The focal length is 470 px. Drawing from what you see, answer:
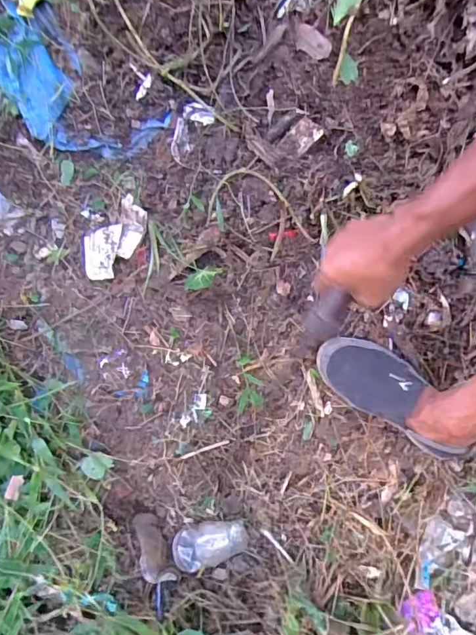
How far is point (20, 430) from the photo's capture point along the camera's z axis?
0.749 m

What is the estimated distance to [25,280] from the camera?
0.830 metres

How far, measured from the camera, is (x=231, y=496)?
2.806 feet

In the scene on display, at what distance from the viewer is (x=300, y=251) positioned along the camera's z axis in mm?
825

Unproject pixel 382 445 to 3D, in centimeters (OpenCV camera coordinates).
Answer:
(24.0, 21.2, 79.6)

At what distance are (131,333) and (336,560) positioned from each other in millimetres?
508

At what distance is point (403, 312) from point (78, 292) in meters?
0.562

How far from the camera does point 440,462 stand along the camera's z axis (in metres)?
0.789

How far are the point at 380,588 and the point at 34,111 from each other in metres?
0.977

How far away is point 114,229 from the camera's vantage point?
2.655ft

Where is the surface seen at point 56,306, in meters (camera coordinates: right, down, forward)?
(-0.318, -0.020, 0.828)

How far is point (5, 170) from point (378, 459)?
817mm

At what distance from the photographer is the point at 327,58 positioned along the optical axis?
2.584ft

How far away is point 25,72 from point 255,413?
27.65 inches

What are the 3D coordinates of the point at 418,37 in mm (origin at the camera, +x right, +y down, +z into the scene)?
(291, -454, 755)

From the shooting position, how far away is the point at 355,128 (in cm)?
80.2

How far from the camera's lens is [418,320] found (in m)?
0.805

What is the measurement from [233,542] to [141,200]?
24.25 inches
